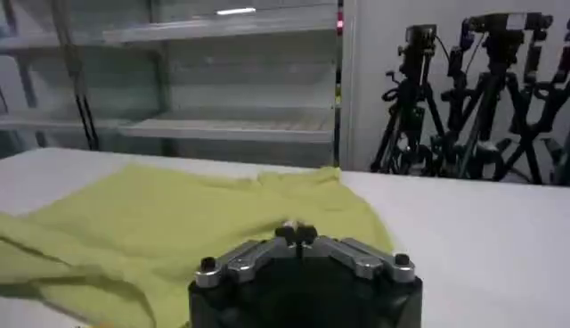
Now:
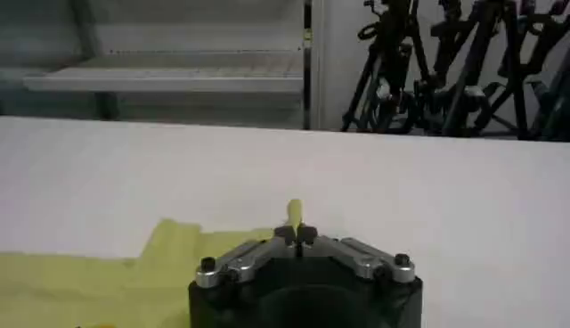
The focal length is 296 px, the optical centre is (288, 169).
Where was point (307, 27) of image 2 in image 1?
[338, 90]
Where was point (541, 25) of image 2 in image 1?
[545, 91]
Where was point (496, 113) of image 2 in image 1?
[514, 166]
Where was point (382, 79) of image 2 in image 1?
[402, 134]
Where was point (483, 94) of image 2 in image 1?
[496, 148]
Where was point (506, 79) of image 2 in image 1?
[519, 136]
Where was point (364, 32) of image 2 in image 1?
[388, 95]
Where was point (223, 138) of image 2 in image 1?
[276, 173]
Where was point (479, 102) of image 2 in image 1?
[493, 156]
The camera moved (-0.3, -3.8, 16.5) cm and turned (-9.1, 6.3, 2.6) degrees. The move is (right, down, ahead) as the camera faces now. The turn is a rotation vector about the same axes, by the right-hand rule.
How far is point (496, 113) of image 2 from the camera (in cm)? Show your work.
In image 1: (514, 166)
Lens distortion: small
Corrected for the turn = (514, 166) rotated by (9.1, -6.3, -2.6) degrees = (468, 111)
Parallax in x = 468 - 496 = -28 px
Pixels from centre = 468 - 288 = 180 px
Depth = (focal length × move right - pixels from centre × move ahead) / parallax = (296 × (-0.3) - 180 × 16.5) / (-28) = (-88.8 - 2970) / (-28) = -3058.8 / (-28) = 109.2 cm
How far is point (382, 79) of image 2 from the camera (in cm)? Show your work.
In image 1: (402, 134)
Lens distortion: small
Corrected for the turn = (402, 134) rotated by (9.1, -6.3, -2.6) degrees = (366, 83)
Parallax in x = 366 - 382 = -16 px
Pixels from centre = 366 - 288 = 78 px
Depth = (focal length × move right - pixels from centre × move ahead) / parallax = (296 × (-0.3) - 78 × 16.5) / (-16) = (-88.8 - 1287) / (-16) = -1375.8 / (-16) = 86.0 cm
